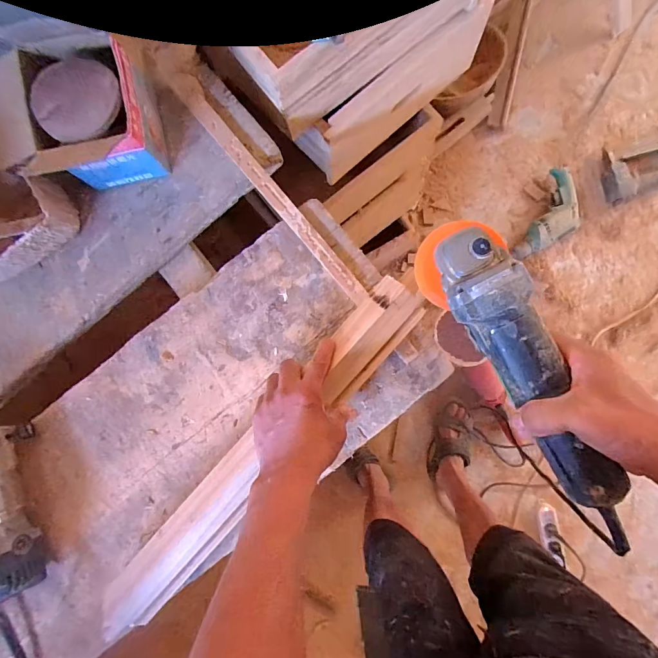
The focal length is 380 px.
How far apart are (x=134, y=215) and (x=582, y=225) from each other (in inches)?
48.10

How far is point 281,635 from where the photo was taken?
274 mm

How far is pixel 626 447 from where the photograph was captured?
0.895 feet

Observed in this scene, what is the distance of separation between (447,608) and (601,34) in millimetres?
1559

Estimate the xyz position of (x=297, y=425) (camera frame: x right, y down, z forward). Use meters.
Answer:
(-0.031, 0.097, 0.380)

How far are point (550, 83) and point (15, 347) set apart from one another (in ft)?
4.885

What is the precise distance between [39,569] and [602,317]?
55.31 inches

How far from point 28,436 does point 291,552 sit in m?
0.447

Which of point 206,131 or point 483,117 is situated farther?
point 483,117

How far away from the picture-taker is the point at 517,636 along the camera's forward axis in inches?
17.14

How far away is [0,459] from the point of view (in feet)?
1.663

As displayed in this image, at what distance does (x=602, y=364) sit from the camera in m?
0.309

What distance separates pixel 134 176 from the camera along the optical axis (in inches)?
20.36

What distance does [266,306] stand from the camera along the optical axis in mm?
510

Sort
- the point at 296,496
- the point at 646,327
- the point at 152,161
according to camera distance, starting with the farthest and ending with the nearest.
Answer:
1. the point at 646,327
2. the point at 152,161
3. the point at 296,496

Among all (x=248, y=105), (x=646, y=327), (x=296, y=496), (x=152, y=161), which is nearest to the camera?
(x=296, y=496)

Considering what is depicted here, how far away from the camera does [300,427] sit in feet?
1.240

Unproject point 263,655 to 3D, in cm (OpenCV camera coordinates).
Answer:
(-4.5, 22.4, 26.1)

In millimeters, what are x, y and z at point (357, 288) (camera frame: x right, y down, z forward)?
(37, -53, 492)

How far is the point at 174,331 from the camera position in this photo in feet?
1.692

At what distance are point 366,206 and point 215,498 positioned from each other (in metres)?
0.640

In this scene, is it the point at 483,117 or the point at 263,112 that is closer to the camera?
the point at 263,112

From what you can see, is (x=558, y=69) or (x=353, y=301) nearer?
(x=353, y=301)
